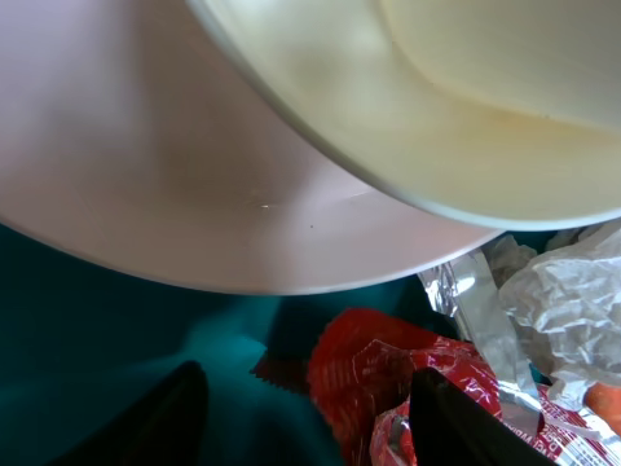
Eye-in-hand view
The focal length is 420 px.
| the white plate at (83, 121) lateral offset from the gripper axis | 4.5 centimetres left |
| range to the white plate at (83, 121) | 8.5 centimetres |
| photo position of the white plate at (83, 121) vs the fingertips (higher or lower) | higher |
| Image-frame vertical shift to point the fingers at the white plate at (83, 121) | up |
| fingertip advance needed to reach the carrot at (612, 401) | 1.7 centimetres |
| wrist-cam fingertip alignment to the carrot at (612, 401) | 8.9 centimetres right, 2.5 centimetres down |
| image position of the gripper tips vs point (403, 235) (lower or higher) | lower |
